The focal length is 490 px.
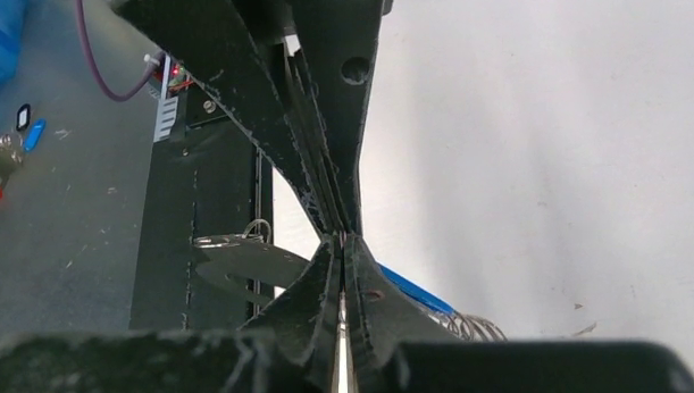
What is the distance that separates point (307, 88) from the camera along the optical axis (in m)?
0.125

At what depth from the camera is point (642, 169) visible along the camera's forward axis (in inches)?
13.88

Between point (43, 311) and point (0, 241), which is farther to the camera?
point (0, 241)

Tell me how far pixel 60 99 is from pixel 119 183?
0.201 meters

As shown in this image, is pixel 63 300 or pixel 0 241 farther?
pixel 0 241

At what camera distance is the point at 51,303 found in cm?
51.5

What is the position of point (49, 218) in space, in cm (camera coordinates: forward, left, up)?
(56.7, 34.5, -2.6)

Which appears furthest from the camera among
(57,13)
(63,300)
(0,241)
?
(57,13)

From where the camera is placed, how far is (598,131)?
0.375m

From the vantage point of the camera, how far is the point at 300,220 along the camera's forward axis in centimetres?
44.1

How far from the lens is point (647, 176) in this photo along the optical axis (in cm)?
35.0

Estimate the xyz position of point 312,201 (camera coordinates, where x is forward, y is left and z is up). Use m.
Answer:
(0.156, 0.011, -0.002)

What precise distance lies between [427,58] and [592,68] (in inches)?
5.57

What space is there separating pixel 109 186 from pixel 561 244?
468mm

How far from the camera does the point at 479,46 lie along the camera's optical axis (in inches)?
17.43

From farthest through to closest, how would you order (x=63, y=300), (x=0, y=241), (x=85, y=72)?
(x=85, y=72)
(x=0, y=241)
(x=63, y=300)

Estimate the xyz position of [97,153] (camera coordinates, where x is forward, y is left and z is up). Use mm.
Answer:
(578, 296, 51)

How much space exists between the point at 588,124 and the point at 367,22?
0.331m

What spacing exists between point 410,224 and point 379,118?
109mm

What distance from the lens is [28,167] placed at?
618 mm

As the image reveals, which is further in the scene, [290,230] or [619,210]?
[290,230]

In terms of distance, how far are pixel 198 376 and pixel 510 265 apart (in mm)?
356

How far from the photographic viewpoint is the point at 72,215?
1.822 feet
